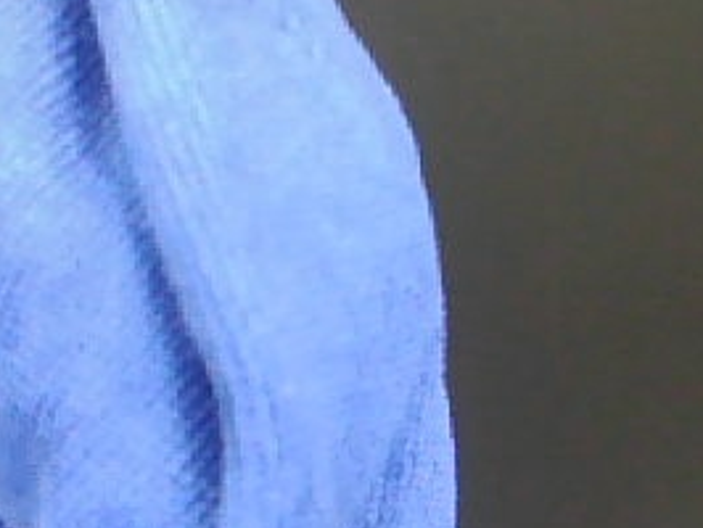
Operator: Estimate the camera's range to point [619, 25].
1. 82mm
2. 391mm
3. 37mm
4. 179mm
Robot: 2
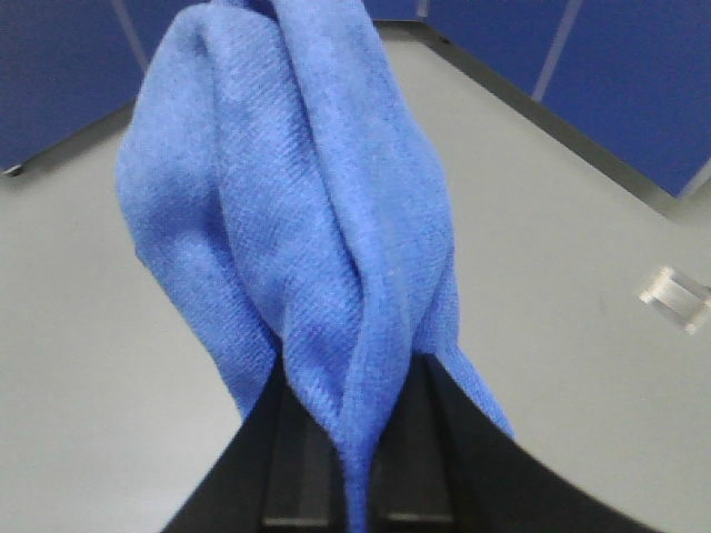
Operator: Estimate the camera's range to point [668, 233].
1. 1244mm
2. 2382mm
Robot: 1
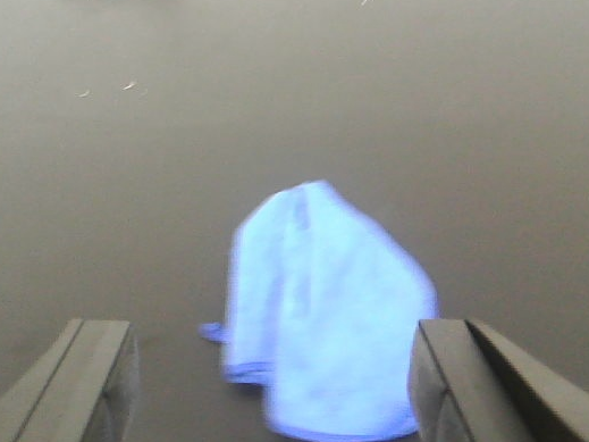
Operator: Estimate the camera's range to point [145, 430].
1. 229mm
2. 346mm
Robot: 2
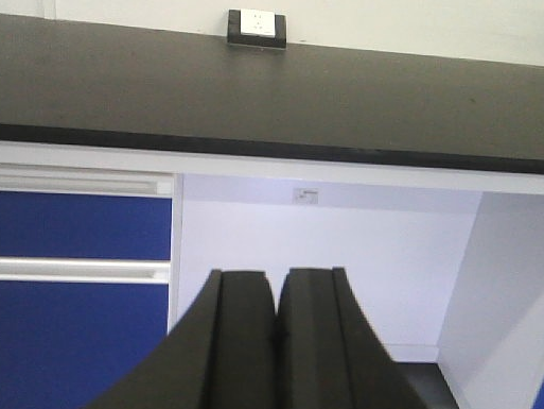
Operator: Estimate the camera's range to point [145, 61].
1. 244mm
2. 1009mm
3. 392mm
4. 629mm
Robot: 2
